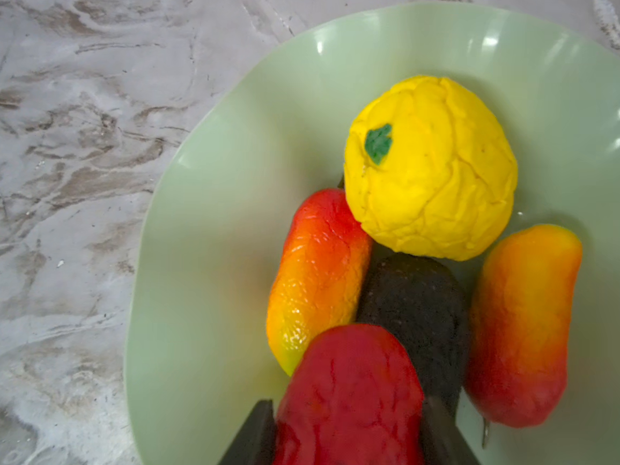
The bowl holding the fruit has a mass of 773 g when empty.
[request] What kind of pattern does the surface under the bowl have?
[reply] Marble-like brown and grey veining
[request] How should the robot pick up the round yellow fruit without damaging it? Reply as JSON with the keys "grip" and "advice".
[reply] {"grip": "gentle", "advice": "Close the fingers around its sides with light force and lift it straight up, without squeezing its wrinkled surface."}
[request] At what distance from the camera does the dark oval fruit seen at (415,305) appear? Tell me briefly.
[reply] It's roughly 137 mm from the lens.
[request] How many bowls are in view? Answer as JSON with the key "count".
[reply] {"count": 1}
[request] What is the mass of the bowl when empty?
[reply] 773 g
